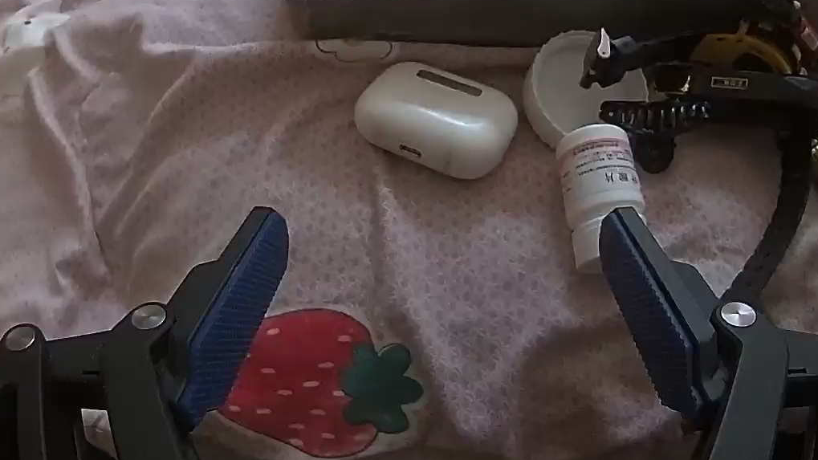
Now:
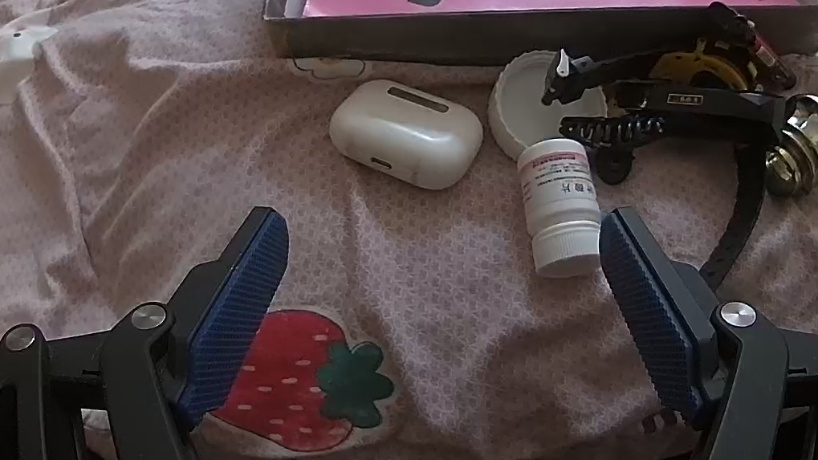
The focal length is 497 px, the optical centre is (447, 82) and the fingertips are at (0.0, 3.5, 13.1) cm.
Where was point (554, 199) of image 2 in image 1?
[596, 190]
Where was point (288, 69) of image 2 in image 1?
[310, 52]
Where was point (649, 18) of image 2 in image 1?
out of view
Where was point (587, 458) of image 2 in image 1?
out of view
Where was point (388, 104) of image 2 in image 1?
[417, 88]
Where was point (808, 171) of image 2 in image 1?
out of view
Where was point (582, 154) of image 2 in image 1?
[625, 141]
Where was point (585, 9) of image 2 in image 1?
out of view
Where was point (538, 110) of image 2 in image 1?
[577, 94]
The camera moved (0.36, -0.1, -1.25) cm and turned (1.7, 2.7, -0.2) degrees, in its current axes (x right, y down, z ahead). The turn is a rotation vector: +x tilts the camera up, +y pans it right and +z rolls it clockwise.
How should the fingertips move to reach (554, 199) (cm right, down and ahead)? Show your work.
In image 1: (596, 190)
Lens distortion: too large to triangulate
Estimated depth ≈ 16.4 cm
Right of the camera ≈ 3.6 cm
Down from the camera ≈ 4.0 cm
From the fingertips = (right, down, depth) − fingertips = (3.6, 4.0, 16.4) − (0.0, 3.5, 13.1) = (3.6, 0.5, 3.3) cm
Between the fingers? no
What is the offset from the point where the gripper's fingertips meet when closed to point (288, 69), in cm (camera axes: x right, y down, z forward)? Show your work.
In image 1: (310, 52)
Lens distortion: small
Corrected for the turn = (310, 52) rotated by (-1.7, -2.7, 0.2) degrees = (285, 66)
Parallax in x = 285 − 288 = -3 px, too small to triangulate
Estimated depth ≈ 20.7 cm
Right of the camera ≈ -6.9 cm
Down from the camera ≈ -0.6 cm
From the fingertips = (right, down, depth) − fingertips = (-6.9, -0.6, 20.7) − (0.0, 3.5, 13.1) = (-6.9, -4.1, 7.6) cm
Between the fingers? no
